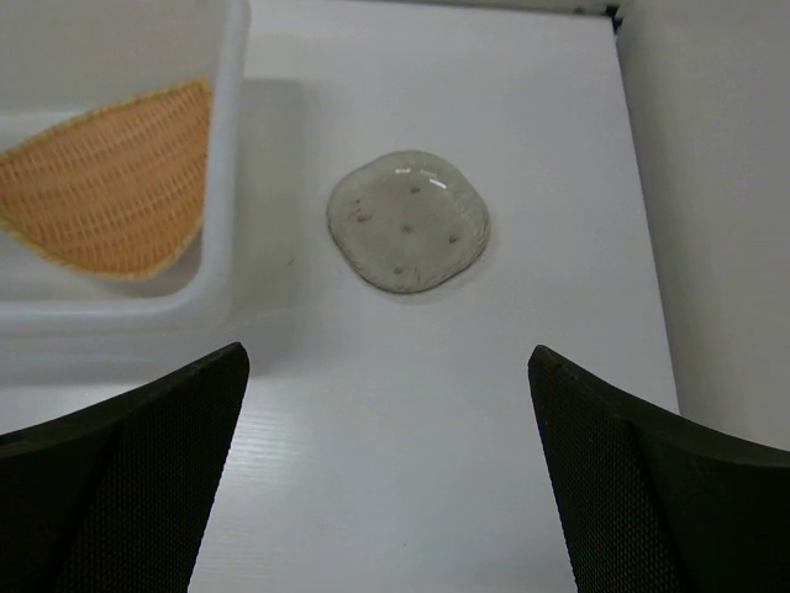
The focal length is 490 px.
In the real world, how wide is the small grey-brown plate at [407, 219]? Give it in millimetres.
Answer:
144
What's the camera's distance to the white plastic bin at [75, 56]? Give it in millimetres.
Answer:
450
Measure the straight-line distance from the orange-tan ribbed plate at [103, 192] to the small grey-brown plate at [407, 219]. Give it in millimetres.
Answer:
287
